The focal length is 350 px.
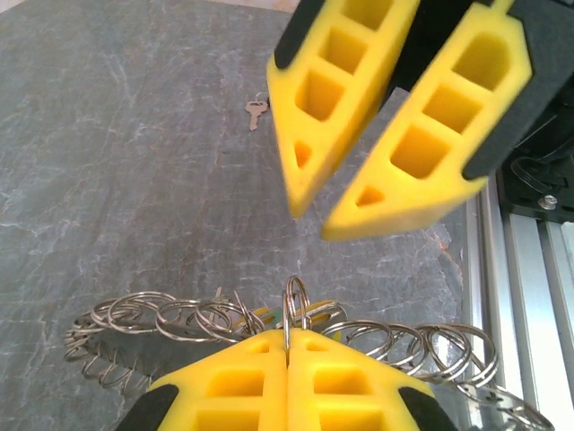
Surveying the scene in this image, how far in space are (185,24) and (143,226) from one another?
1.298ft

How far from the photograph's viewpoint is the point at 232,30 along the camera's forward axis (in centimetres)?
53.7

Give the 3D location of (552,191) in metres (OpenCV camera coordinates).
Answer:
(0.247, -0.023, 0.320)

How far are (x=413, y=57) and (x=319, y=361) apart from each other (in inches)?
4.34

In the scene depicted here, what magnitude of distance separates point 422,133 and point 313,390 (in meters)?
0.060

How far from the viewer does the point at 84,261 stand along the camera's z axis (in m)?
0.275

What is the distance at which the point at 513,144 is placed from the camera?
7.7 centimetres

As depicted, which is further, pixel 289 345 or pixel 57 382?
pixel 57 382

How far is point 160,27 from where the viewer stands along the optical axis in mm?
539

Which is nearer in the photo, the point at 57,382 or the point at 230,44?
the point at 57,382

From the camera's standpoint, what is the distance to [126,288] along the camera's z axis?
261 millimetres

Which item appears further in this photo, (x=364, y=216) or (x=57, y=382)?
(x=57, y=382)

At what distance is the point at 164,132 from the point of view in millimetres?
378

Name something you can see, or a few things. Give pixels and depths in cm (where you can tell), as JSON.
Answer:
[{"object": "small key", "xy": [255, 111], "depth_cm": 40.2}, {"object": "keyring", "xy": [193, 317]}]

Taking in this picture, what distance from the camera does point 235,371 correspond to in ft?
0.235

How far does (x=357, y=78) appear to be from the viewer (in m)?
0.085

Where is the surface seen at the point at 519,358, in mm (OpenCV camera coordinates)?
(160, 96, 235)

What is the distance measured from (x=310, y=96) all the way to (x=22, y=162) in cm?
36.4
